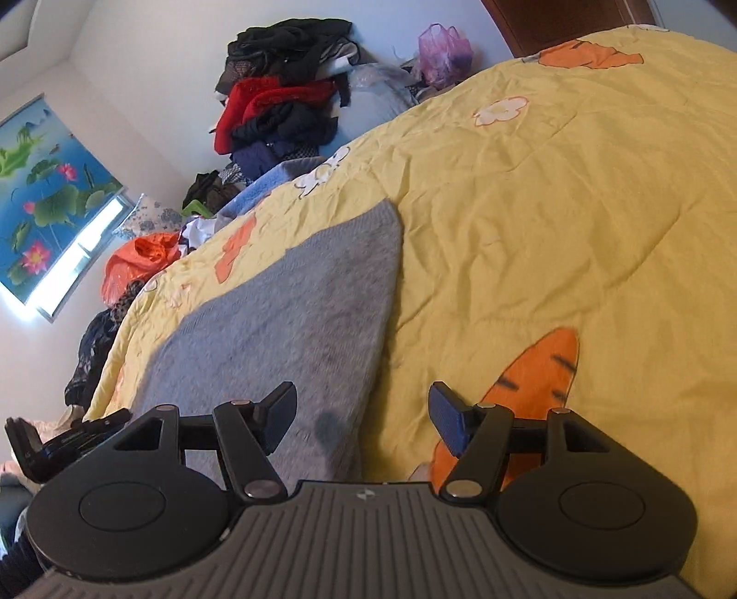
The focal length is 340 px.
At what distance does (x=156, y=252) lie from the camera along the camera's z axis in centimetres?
89.4

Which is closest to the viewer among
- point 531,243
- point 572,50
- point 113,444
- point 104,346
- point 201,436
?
point 113,444

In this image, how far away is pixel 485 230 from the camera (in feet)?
0.645

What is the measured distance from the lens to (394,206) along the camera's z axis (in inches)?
11.15

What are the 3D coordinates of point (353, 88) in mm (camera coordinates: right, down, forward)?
(-49, -1065, 1411)

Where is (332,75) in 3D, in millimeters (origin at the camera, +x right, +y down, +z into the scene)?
(-155, -1154, 1411)

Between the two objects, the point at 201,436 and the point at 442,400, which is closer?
the point at 201,436

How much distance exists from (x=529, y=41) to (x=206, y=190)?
7.973ft

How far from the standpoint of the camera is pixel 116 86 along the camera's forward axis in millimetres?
1821

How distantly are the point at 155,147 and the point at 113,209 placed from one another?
732 mm

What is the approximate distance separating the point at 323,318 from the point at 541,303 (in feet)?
0.435

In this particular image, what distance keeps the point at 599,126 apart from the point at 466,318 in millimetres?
182

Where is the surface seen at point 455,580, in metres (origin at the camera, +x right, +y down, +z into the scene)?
(0.013, 0.038, 0.035)

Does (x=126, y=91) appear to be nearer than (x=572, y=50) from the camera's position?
No

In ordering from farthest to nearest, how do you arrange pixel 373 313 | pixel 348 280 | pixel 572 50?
pixel 572 50
pixel 348 280
pixel 373 313

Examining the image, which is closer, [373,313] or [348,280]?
[373,313]

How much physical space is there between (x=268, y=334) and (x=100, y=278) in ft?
7.615

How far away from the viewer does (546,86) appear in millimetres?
257

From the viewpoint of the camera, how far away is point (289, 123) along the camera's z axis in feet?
4.401

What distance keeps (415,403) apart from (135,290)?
0.937 m

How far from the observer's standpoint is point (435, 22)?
4.618ft

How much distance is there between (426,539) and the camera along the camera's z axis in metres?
0.044

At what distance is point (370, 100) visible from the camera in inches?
55.16
